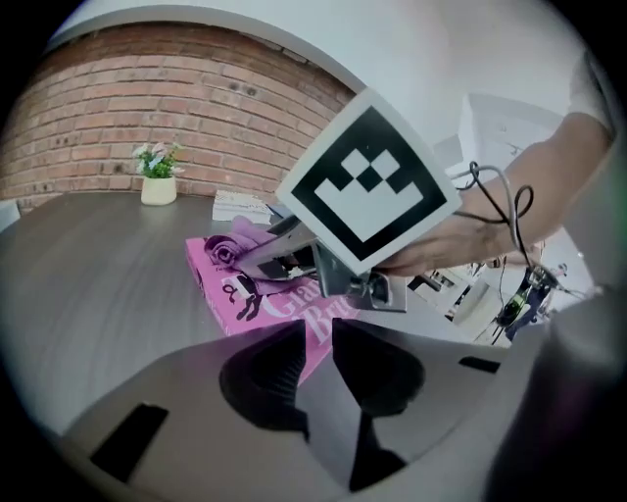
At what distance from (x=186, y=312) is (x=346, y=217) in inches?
7.38

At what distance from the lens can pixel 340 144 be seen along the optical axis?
64 millimetres

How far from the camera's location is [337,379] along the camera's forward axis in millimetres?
118

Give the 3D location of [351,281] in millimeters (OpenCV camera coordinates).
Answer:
(26, 26, 108)

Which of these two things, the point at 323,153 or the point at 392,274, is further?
the point at 392,274

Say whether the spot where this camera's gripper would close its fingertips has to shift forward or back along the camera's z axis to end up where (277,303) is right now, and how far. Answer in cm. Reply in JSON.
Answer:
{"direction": "forward", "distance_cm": 4.2}

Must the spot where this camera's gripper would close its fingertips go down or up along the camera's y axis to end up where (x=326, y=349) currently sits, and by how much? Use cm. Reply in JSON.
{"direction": "down", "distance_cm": 4.0}

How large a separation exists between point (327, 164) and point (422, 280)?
3.249 ft

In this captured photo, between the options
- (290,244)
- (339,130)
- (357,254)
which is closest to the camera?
(339,130)

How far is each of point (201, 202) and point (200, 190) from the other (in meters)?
0.093

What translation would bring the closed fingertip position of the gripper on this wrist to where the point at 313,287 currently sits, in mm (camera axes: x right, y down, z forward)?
(-12, 1, 85)

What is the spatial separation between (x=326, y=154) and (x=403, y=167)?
3.8cm

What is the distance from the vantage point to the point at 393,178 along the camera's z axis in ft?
0.212

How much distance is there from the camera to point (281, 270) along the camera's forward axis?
0.131m

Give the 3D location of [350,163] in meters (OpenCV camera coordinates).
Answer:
(0.017, -0.042, 0.067)

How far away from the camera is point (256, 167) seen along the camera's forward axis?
54.0 centimetres

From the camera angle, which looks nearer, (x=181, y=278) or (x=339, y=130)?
(x=339, y=130)

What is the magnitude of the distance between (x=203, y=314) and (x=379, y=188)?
0.651 ft

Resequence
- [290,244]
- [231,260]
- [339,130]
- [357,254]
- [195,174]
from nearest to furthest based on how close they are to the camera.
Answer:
[339,130]
[357,254]
[290,244]
[231,260]
[195,174]

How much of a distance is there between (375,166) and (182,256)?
28.2cm

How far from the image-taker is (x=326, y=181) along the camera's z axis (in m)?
0.075

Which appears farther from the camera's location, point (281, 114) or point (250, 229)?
point (281, 114)

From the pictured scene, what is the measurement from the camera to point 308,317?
0.484ft

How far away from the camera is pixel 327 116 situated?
1.835 feet

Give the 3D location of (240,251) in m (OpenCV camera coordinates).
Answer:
(-0.083, 0.004, 0.152)

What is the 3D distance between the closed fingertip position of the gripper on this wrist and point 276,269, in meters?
0.059

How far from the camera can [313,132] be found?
0.577 m
